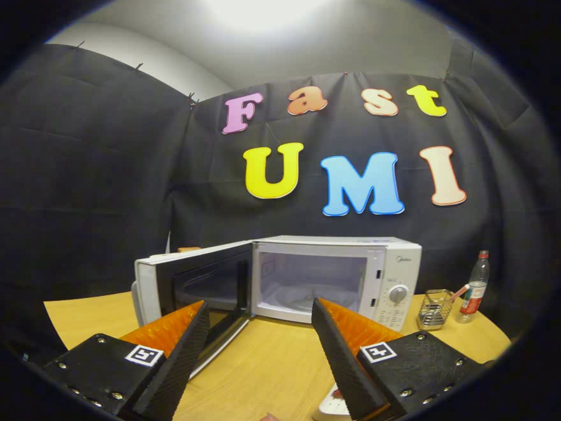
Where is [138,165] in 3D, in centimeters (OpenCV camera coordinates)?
(-75.4, -29.3, 91.6)

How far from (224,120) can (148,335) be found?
131.3 centimetres

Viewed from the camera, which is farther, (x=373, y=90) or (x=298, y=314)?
(x=373, y=90)

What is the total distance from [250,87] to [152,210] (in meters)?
1.090

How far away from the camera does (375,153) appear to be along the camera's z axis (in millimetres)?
821

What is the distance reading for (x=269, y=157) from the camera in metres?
0.998

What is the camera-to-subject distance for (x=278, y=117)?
1047 mm

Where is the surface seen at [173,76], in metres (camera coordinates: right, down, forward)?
(-1.018, -1.592, 1.473)

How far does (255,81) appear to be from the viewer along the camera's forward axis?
7.371 feet

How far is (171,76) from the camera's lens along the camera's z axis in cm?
143.9

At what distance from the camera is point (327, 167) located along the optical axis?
2.909 ft

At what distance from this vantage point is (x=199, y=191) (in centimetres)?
106.9

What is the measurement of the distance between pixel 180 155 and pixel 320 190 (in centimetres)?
88.7

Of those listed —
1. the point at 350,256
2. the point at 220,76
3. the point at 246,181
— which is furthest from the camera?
the point at 220,76

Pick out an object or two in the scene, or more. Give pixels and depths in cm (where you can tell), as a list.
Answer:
- wooden counter [268, 366]: 27.8 cm
- door [194, 286]
- microwave [338, 273]

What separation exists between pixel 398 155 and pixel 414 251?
62.5 cm

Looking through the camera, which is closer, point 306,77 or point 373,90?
point 373,90

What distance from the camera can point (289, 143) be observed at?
98.6 cm
